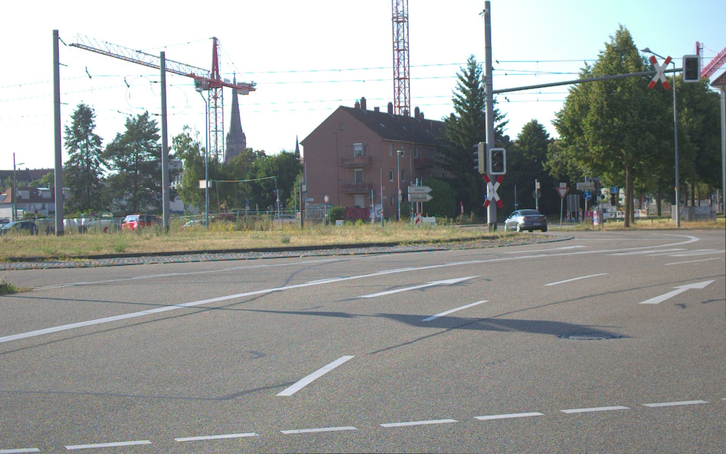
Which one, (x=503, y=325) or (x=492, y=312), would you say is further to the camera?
(x=492, y=312)

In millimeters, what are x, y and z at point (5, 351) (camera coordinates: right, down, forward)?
(-3696, 1337, 13499)

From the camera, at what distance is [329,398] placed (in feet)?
33.2

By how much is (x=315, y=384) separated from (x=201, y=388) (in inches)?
37.8

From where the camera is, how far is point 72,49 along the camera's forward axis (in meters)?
53.4

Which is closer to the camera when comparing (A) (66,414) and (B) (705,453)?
(B) (705,453)

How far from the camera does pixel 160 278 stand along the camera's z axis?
24.7 m

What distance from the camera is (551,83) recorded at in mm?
48136

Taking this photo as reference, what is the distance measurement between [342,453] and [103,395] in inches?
120

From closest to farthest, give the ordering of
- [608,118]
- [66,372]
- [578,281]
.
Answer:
[66,372] → [578,281] → [608,118]

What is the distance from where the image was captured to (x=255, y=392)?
10447mm

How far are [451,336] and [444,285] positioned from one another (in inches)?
305

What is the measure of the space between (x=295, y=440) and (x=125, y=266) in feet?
68.9

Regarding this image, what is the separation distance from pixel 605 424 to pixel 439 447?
146 cm

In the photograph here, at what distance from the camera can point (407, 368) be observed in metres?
11.9

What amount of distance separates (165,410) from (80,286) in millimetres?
13923

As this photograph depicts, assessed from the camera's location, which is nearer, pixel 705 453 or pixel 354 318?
pixel 705 453

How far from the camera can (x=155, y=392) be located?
34.2 feet

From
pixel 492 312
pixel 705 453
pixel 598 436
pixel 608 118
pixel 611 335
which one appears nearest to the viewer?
pixel 705 453

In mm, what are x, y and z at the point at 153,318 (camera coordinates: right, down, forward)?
(-2732, 1261, 17077)

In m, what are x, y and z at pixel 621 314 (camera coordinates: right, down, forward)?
(3.43, 1.20, 17.05)

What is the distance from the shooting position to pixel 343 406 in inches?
386

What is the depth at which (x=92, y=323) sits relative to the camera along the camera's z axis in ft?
53.5
